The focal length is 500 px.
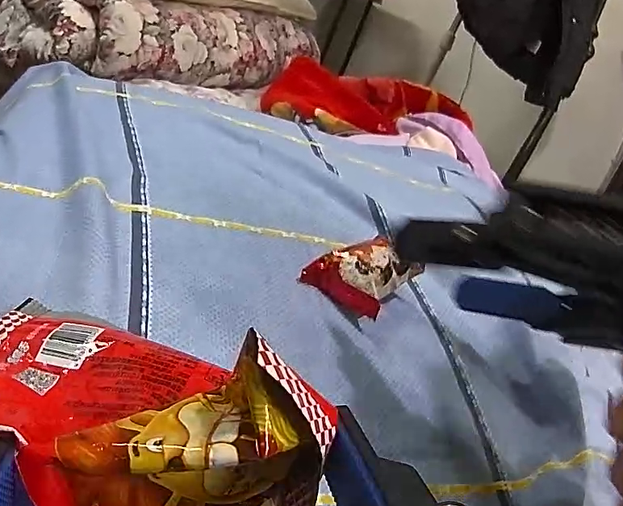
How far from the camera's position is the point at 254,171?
1.097 feet

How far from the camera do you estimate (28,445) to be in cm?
8.7

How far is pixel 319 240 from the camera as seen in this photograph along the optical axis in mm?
297

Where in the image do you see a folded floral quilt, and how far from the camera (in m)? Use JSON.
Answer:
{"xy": [134, 25], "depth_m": 0.823}

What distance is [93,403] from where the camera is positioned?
0.107m

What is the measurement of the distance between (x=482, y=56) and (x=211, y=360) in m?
1.499

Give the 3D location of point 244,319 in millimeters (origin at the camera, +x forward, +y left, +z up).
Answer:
(217, 29, -29)

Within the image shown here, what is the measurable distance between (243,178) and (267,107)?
786 mm

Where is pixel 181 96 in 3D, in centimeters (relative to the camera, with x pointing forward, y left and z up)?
(40.3, 10.6, 13.6)

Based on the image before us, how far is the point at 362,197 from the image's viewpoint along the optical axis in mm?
369

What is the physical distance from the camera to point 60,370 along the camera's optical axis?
0.381ft

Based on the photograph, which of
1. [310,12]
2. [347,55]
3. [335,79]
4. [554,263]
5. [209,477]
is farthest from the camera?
[347,55]

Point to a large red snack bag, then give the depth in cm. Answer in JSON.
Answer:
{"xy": [138, 453], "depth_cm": 9.3}

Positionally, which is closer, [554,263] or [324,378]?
[554,263]

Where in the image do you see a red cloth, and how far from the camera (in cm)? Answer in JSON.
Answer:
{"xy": [342, 102], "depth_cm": 111.0}

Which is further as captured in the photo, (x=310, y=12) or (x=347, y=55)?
(x=347, y=55)

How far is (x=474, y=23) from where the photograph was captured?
0.953 m

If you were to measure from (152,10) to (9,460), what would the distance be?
97.3 centimetres

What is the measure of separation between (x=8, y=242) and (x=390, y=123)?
0.910 m

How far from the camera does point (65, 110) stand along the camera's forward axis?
30.4 centimetres
